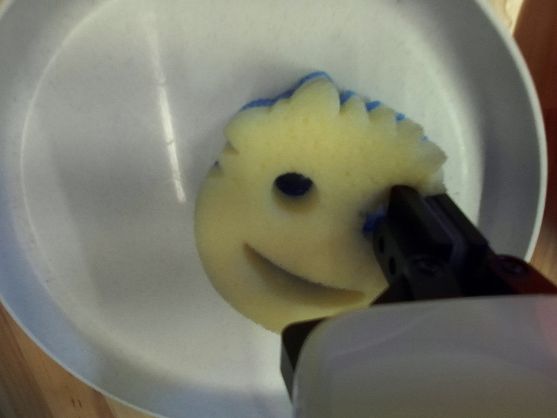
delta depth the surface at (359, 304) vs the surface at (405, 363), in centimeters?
10.2

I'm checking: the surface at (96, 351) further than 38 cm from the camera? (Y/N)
N

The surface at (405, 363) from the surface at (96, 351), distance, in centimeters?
20.7

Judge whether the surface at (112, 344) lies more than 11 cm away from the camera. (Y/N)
Y

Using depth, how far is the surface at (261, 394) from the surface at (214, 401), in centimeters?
2.9

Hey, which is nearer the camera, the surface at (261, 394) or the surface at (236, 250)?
surface at (236, 250)

